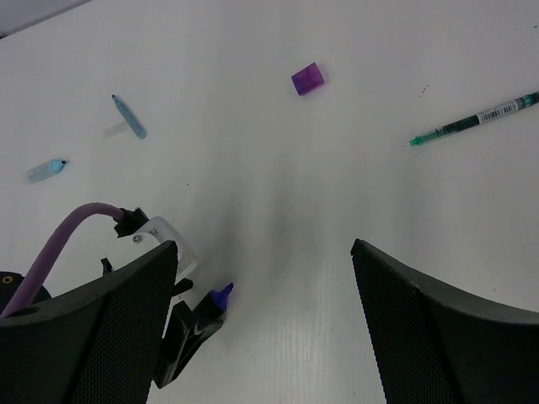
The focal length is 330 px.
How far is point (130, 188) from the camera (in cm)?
45.4
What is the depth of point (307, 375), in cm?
31.1
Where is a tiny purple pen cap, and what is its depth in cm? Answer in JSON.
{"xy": [307, 79], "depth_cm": 35.6}
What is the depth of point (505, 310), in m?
0.075
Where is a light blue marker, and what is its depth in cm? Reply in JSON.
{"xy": [49, 168], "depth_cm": 52.3}
